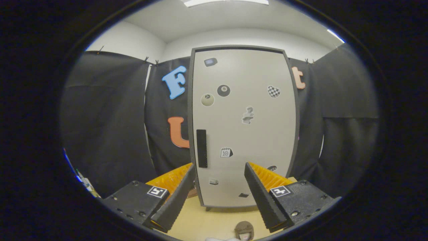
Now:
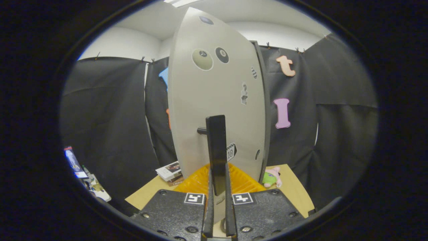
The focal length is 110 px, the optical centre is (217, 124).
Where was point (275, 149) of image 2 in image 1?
hidden
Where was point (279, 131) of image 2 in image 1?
hidden
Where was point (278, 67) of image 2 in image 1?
hidden
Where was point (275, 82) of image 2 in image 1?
hidden
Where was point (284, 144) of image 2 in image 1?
hidden
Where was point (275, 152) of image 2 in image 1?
hidden
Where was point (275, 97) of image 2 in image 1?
hidden
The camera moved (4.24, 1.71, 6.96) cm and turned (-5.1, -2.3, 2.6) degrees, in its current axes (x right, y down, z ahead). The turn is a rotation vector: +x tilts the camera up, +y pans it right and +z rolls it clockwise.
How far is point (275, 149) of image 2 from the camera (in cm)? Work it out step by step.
Match in image 1: hidden, so can't triangulate
Estimated depth: about 43.5 cm
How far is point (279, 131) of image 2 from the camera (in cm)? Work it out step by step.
Match in image 1: hidden, so can't triangulate
Estimated depth: about 41.7 cm
